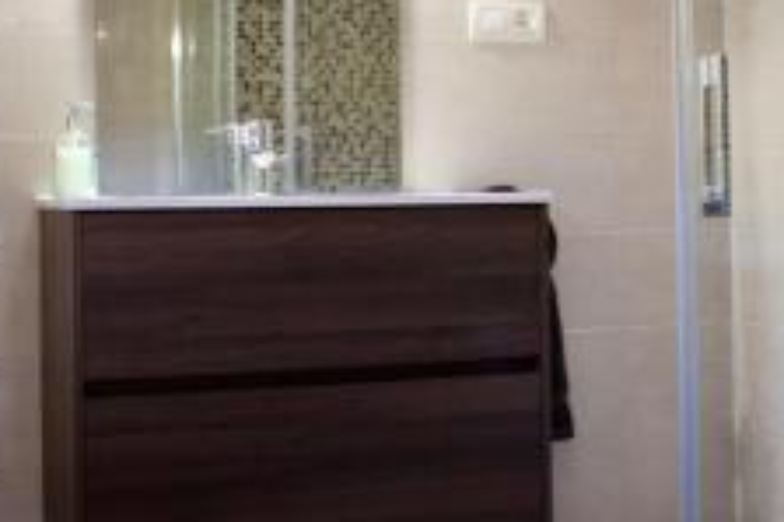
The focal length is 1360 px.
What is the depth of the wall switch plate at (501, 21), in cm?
319.7
